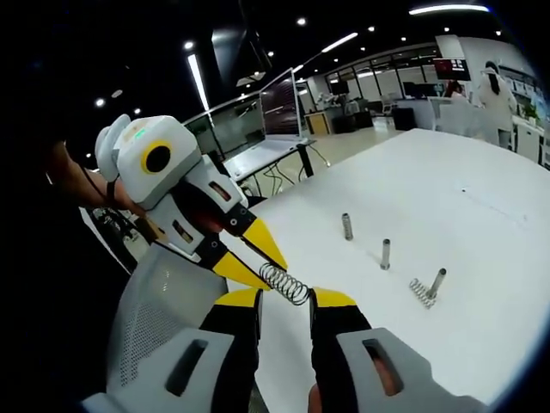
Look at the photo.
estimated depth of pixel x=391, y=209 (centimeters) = 35.9
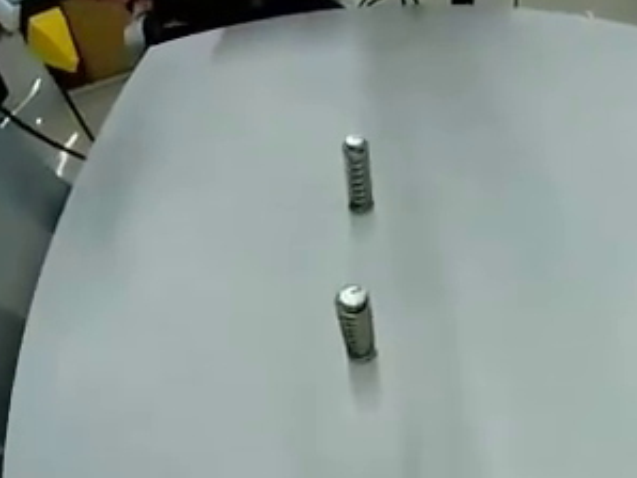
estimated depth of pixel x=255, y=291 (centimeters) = 27.2
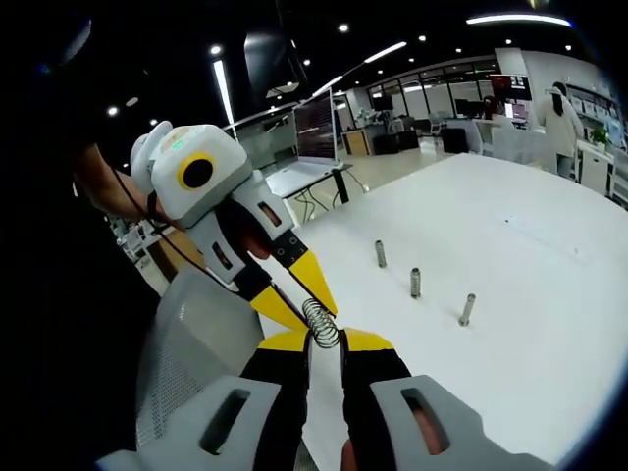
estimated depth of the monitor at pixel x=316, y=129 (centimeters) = 62.5
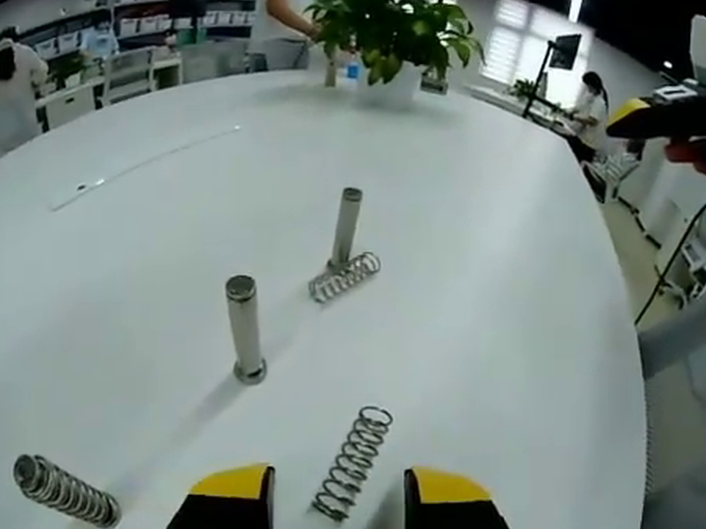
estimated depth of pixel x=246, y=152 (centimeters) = 37.5
